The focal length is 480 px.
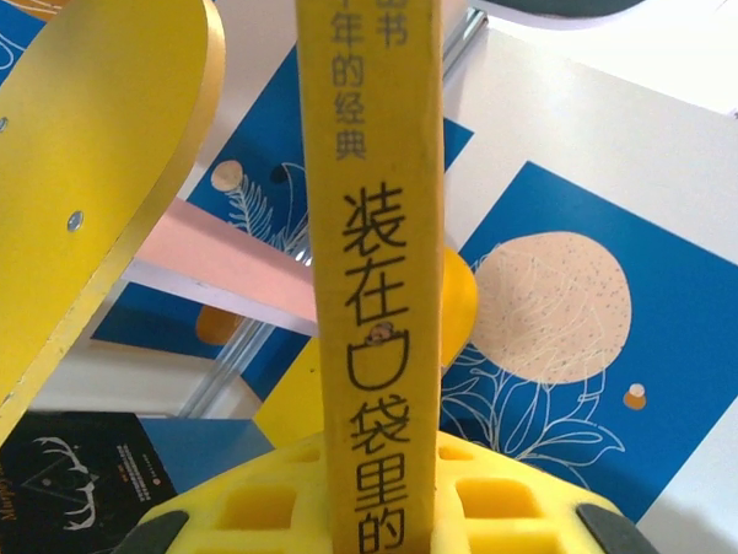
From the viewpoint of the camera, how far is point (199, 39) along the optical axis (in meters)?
0.232

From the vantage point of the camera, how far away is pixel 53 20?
1.043 feet

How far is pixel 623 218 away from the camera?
0.698 metres

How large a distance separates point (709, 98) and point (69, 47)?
827mm

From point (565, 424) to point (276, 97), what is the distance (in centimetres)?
61.4

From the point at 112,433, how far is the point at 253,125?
445 millimetres

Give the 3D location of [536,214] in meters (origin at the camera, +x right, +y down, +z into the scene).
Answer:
(0.263, -0.099, 0.756)

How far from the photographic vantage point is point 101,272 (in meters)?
0.223

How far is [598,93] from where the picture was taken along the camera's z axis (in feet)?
2.505

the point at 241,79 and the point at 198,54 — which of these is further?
the point at 241,79

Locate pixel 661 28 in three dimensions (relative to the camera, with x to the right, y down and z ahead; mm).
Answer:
(482, -409, 780)

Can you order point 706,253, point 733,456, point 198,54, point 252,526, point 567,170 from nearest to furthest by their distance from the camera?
point 252,526, point 198,54, point 733,456, point 706,253, point 567,170

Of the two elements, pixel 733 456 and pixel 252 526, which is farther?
pixel 733 456

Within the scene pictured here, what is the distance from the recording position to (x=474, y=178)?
2.682ft

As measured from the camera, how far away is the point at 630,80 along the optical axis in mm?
750

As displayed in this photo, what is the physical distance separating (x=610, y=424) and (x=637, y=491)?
0.277 ft

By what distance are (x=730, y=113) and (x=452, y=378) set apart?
0.559m

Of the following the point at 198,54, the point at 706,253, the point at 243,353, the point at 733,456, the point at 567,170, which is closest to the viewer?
the point at 198,54

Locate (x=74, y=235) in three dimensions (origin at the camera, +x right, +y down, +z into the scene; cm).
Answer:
(-14.4, -2.0, 23.6)

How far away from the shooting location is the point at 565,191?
745mm

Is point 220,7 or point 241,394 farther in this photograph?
point 241,394

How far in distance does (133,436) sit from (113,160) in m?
0.326

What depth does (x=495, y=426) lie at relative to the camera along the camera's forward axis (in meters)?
0.698
